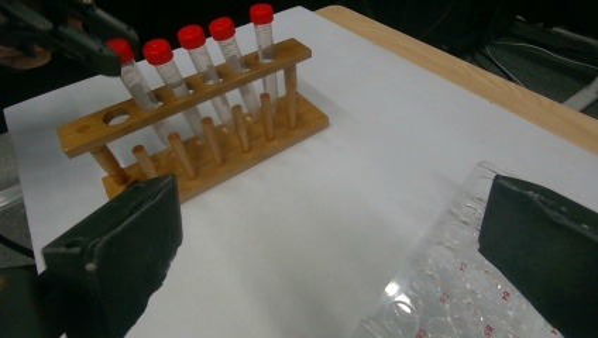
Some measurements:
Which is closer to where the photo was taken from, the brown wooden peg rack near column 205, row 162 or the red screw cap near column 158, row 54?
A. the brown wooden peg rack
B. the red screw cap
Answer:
B
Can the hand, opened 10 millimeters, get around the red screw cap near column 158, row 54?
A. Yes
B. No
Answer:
B
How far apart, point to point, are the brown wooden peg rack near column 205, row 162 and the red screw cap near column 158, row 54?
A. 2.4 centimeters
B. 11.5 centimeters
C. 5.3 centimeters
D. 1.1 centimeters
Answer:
B
